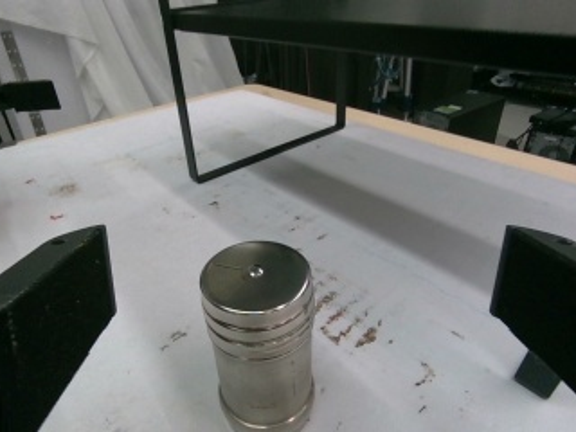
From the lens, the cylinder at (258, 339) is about 0.128 m away.
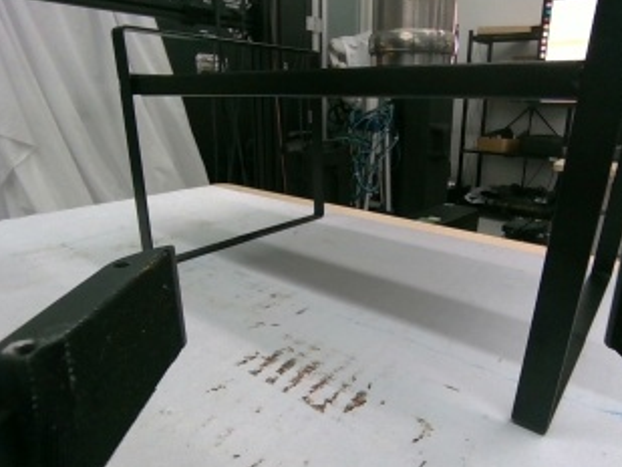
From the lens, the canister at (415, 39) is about 0.192 m away.
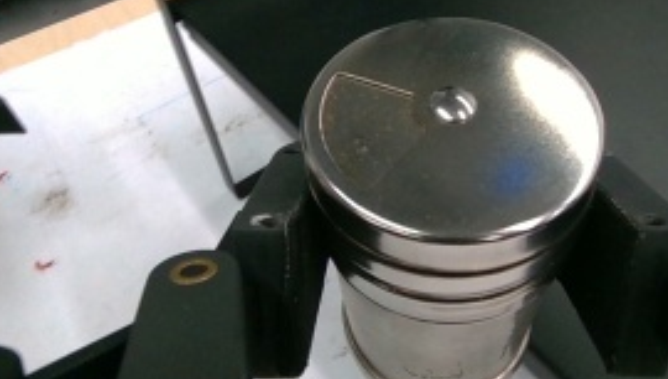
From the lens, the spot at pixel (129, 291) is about 0.351 m away.
